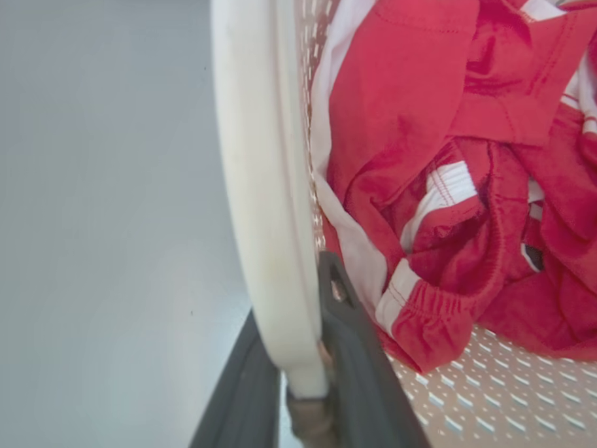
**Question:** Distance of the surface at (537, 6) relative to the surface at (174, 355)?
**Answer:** 266 millimetres

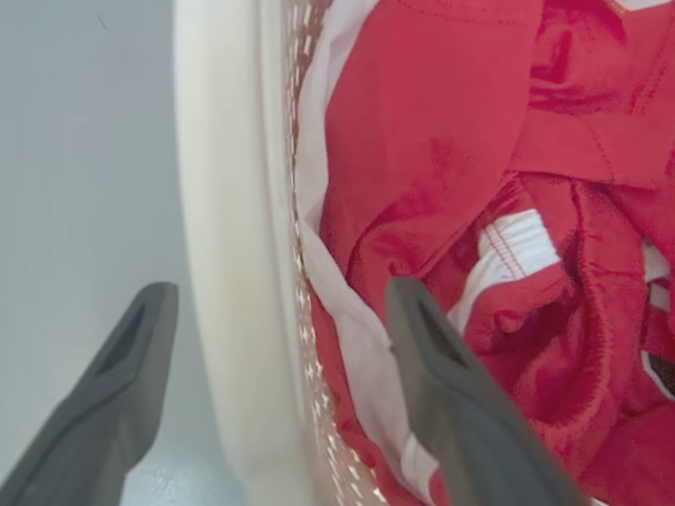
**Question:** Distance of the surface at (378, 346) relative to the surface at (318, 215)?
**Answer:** 43 millimetres

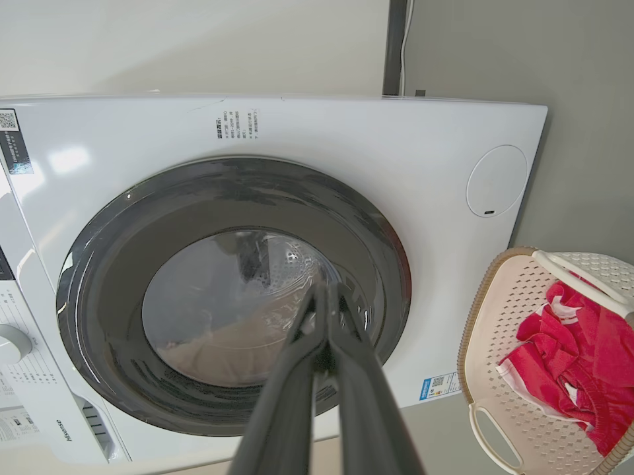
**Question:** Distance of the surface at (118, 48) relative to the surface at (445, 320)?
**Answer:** 727 millimetres

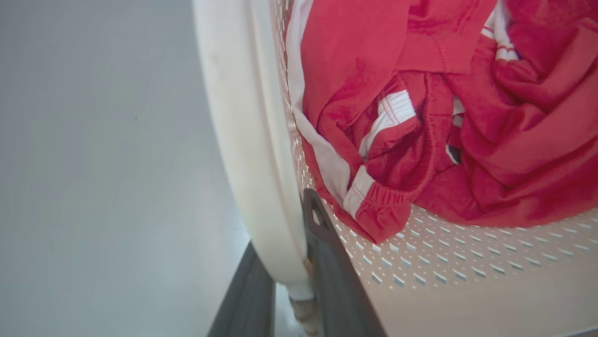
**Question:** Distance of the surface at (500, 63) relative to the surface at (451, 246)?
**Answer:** 123 millimetres

